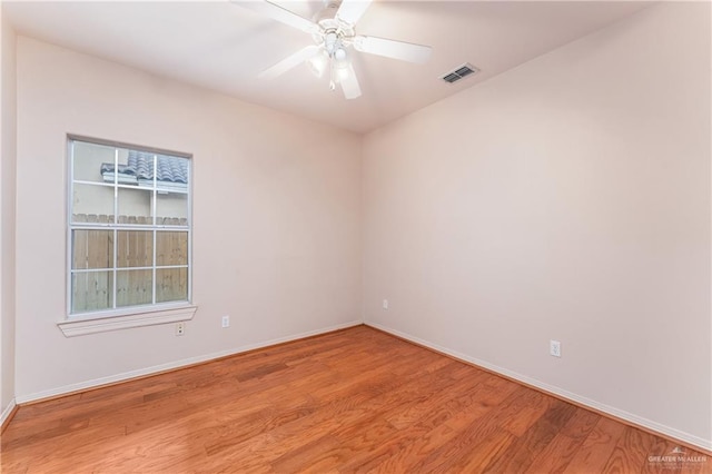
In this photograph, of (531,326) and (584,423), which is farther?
(531,326)

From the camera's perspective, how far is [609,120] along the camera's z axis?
2.10 m

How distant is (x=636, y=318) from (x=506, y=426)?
1.12 m

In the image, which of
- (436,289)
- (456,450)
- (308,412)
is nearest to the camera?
(456,450)

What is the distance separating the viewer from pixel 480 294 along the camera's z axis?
287 centimetres

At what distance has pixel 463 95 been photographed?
2982 mm

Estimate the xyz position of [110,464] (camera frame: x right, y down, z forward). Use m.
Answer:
(-1.33, 1.23, 1.62)

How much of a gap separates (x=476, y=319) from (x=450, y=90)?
2.27 meters

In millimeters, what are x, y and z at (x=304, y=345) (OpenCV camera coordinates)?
(-586, 1228, 3389)

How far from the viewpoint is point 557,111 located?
7.73 feet

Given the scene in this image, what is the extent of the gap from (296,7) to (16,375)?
10.5 feet

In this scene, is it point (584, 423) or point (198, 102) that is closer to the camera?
point (584, 423)

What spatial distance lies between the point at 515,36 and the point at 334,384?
3.04 metres

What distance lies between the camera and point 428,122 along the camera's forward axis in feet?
10.9

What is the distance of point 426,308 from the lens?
3371 millimetres

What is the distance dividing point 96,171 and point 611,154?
402cm

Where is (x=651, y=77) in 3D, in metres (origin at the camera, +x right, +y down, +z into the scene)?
(1.90, -1.03, 1.92)

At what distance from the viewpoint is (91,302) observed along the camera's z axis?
2.51 m

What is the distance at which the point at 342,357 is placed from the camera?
3.05m

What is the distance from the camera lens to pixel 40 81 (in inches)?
88.1

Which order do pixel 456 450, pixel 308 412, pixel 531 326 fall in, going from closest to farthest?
pixel 456 450 → pixel 308 412 → pixel 531 326

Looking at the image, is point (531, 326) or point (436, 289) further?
point (436, 289)

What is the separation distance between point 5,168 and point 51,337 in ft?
4.12
